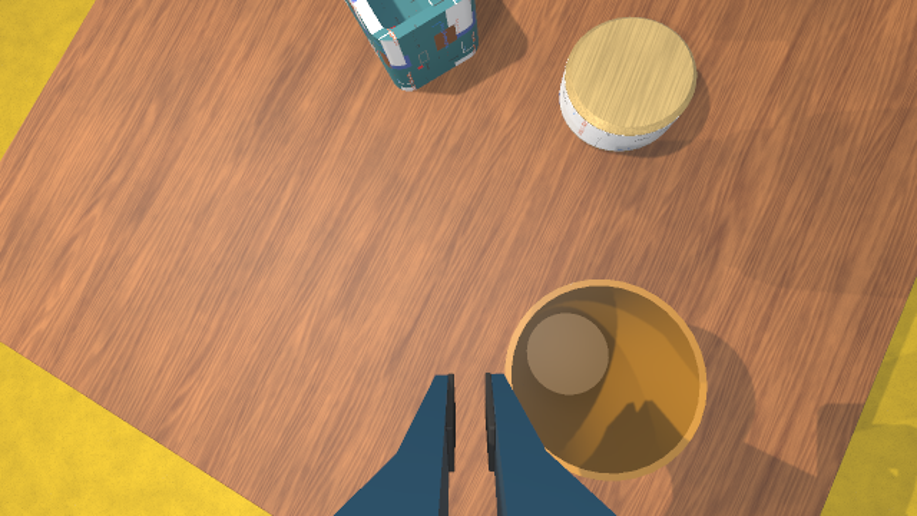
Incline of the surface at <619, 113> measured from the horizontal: 0°
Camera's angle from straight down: 10°
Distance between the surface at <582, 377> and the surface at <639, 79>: 201mm
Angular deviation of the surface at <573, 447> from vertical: 8°
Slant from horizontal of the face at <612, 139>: 89°
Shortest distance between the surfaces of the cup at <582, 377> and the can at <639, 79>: 112mm
